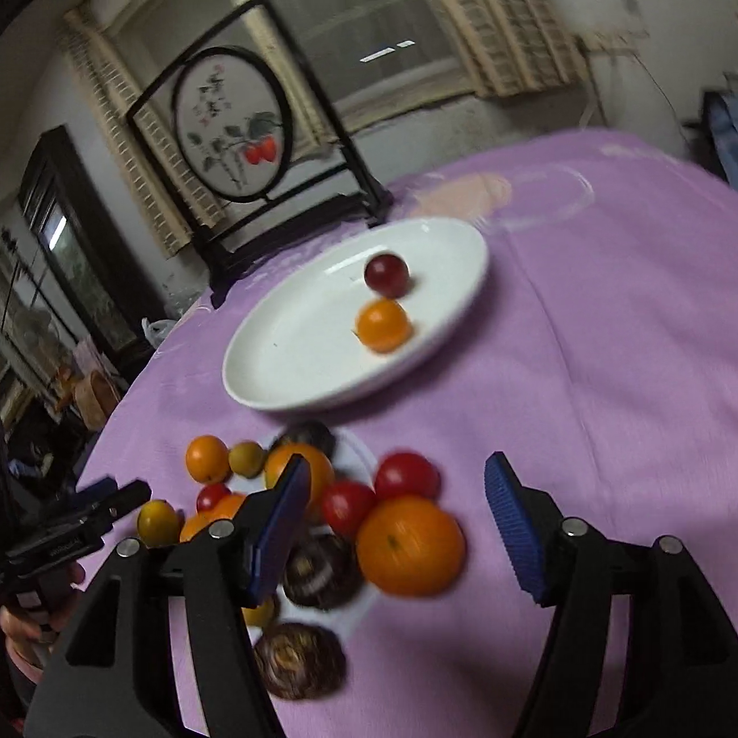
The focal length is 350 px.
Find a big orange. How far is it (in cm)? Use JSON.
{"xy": [410, 545], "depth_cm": 11.9}
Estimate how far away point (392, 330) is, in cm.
23.0
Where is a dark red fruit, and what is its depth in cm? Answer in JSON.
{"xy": [386, 274], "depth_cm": 28.4}
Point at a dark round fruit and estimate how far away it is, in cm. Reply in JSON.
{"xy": [320, 574], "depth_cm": 13.6}
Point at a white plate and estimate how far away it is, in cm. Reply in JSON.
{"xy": [290, 363], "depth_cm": 30.5}
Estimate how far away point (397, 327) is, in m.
0.230
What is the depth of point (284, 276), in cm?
47.6
